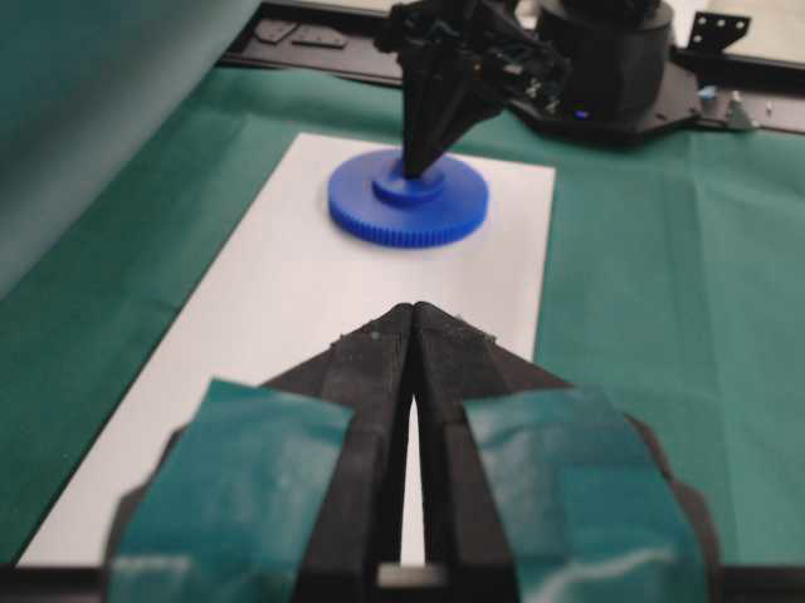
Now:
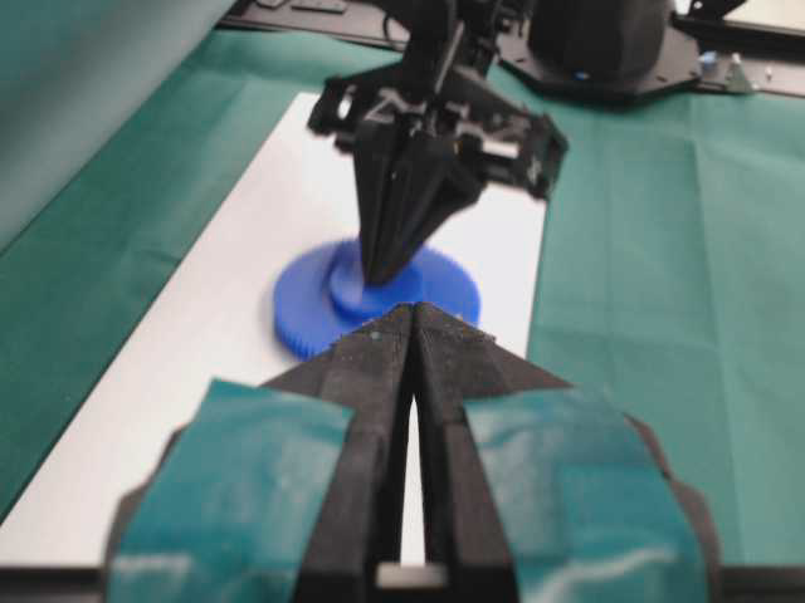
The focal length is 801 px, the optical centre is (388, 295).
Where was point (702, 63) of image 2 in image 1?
[702, 98]
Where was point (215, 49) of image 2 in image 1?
[216, 87]
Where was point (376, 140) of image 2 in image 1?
moved
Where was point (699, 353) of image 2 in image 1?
[699, 404]
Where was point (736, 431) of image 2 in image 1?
[736, 486]
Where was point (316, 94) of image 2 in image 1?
[316, 134]
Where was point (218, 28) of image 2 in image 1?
[218, 66]
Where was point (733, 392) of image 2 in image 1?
[734, 445]
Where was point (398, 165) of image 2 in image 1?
moved
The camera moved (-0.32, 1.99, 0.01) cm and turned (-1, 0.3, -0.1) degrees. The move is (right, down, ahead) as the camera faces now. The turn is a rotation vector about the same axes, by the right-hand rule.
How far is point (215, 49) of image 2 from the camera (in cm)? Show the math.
Match in image 1: (216, 87)
Lens distortion: small
With the camera's turn undone = (216, 87) rotated by (1, -0.3, 0.1) degrees = (211, 71)
Disparity in y = 71 - 49 = 22 px
Pixels from centre = 71 - 295 = -224 px
Depth = (focal length * move down - pixels from centre * move ahead) / disparity = (801 * 1.99 - (-224) * 0.01) / 22 = (1593.99 - (-2.24)) / 22 = 1596.23 / 22 = 72.6 cm
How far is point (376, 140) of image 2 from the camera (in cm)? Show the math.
Match in image 1: it moved, so can't triangulate
Estimated depth: about 37.3 cm
